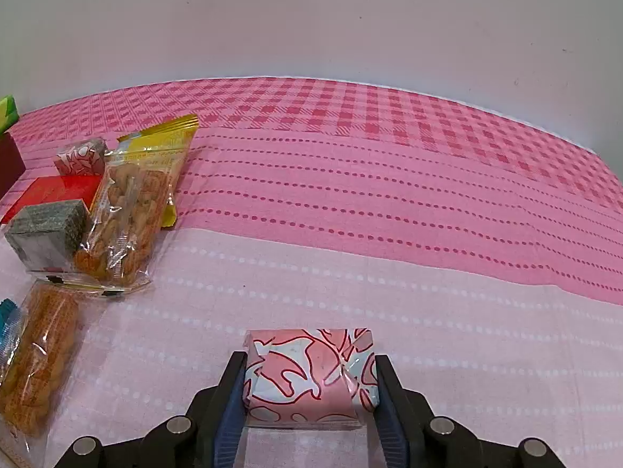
The red packet at column 56, row 188 is how far from the camera? [mm] Number only. -> 189
Set the gripper width for the pink-and-white patterned snack block at column 306, row 378: how wide is it? [mm] Number only. -> 42
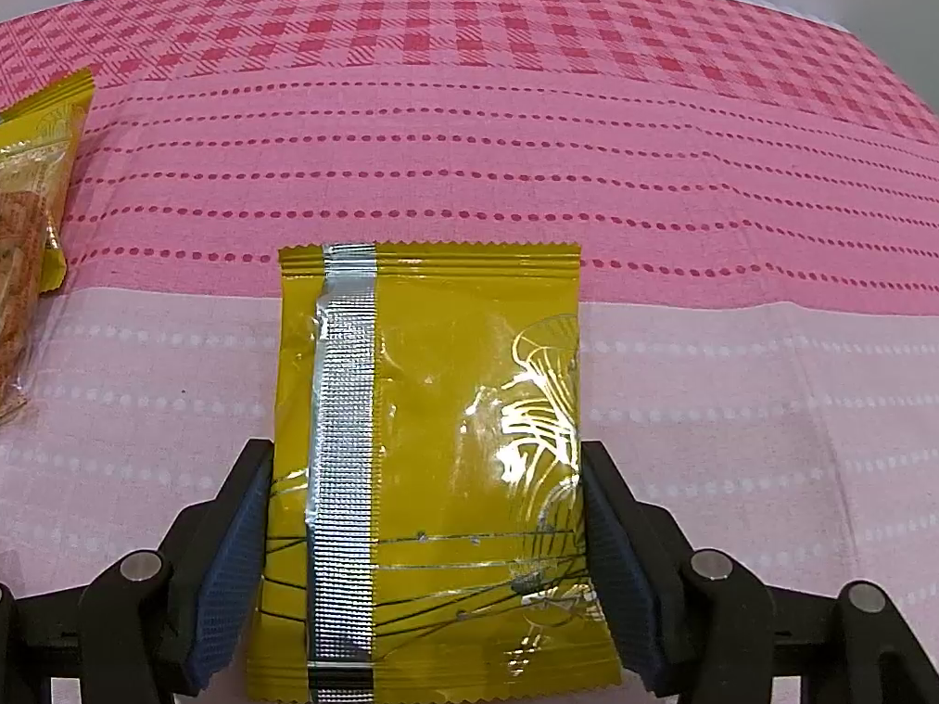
The pink cloth at column 834, row 358 is how far from the camera? [mm] Number only. -> 140
Set the gripper width for the yellow foil packet at column 423, row 518: how wide is it? [mm] Number only. -> 57
